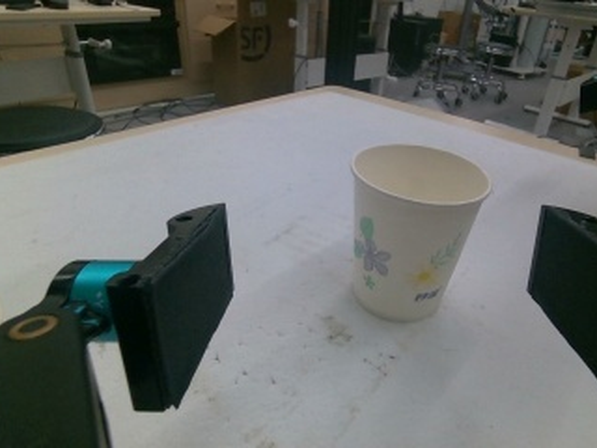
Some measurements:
is the cup over 0.04 meters wide
Write 1 for yes and 0 for no. -> 1
Need to know how long the cup is before moving on. Use meters. -> Roughly 0.097 meters.
Report the depth value at the cup. Use meters. -> Roughly 0.189 meters.
